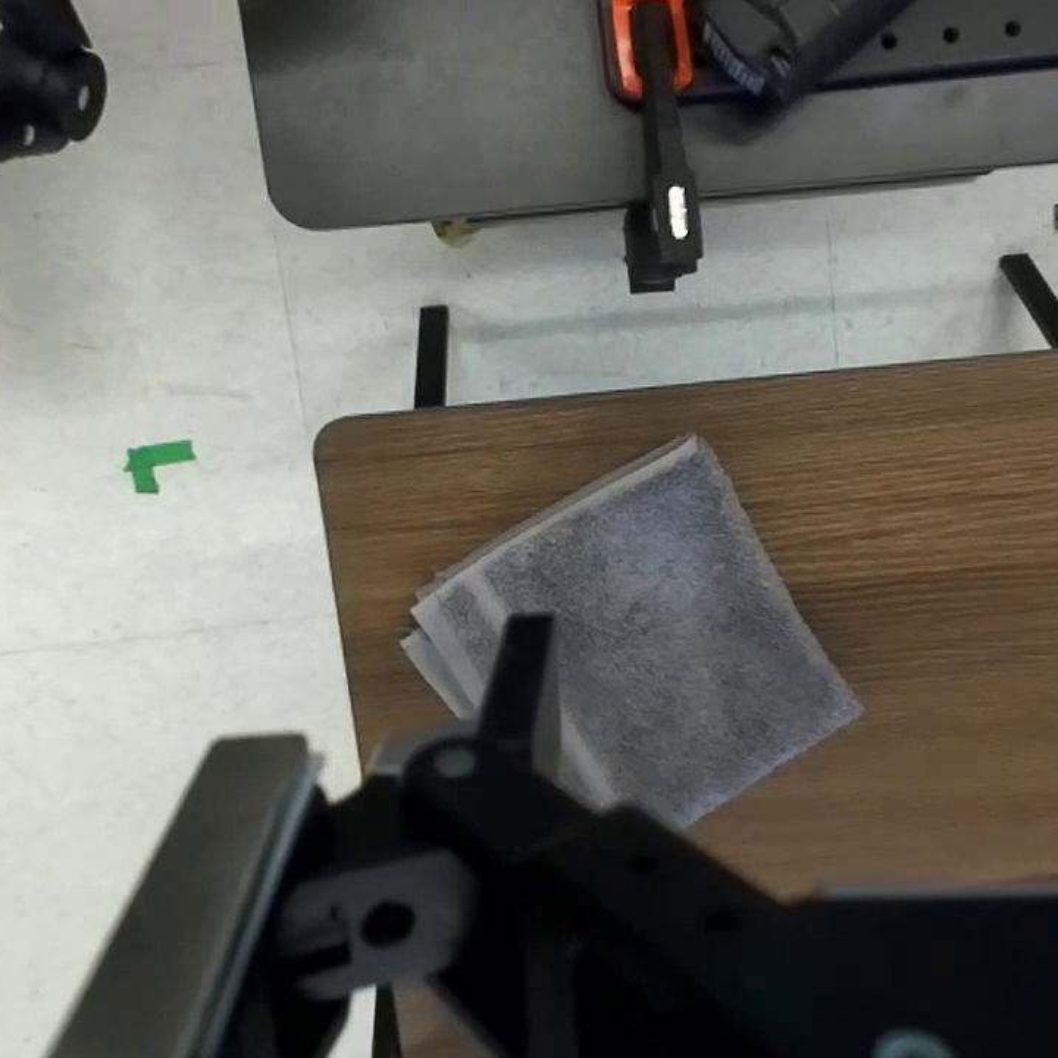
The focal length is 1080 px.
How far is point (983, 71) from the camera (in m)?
0.442
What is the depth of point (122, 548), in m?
1.214
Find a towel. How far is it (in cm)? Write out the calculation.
Position in the image: (707, 692)
Edges: (539, 515), (709, 810)
Size in the image = √((709 - 539)² + (810 - 515)²) = 340 px
True size ≈ 17.3 cm
Distance from the camera = focal length × true size / size in the image = 1080 × 17.3 / 340 = 55.0 cm
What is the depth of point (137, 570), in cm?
122.1
